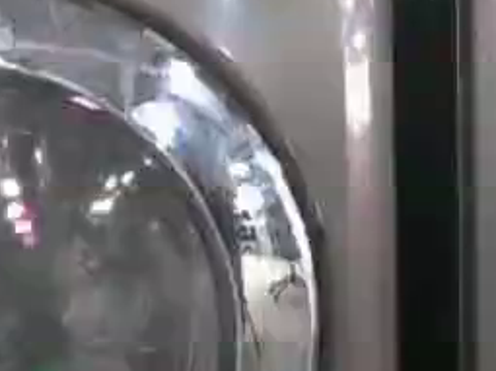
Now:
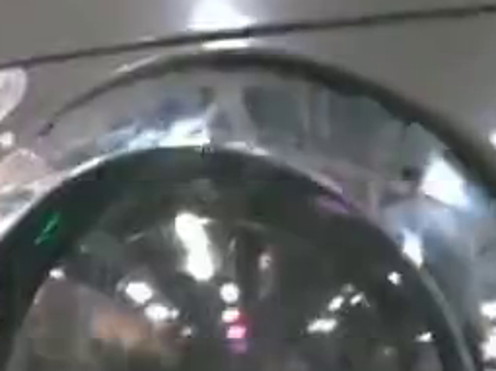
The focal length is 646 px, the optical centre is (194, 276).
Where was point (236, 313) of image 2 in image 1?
[19, 207]
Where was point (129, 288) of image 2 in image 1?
out of view
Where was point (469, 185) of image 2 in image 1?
[198, 80]
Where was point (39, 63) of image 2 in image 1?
out of view
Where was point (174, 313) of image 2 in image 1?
out of view
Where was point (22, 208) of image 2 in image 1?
out of view
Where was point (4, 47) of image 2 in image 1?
out of view
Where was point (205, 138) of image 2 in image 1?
out of view
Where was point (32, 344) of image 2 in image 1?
out of view
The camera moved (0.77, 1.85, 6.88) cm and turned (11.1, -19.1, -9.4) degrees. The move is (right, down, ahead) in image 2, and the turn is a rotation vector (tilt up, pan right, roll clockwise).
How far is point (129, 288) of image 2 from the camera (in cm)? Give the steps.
Match in image 1: out of view, so can't triangulate
Depth by eye ≈ 54.1 cm
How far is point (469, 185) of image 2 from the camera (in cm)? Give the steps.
Match in image 1: (198, 80)
Lens distortion: small
Corrected for the turn = (198, 80) rotated by (-11.1, 19.1, 9.4) degrees = (441, 224)
Shift in y = 224 − 185 = 39 px
Pixels from centre = 224 − 276 = -52 px
Depth = (focal length × move down − pixels from centre × move ahead) ÷ shift = (646 × 1.85 − (-52) × 6.88) ÷ 39 = (1195.1 − (-357.76)) ÷ 39 = 1552.86 ÷ 39 = 39.8 cm
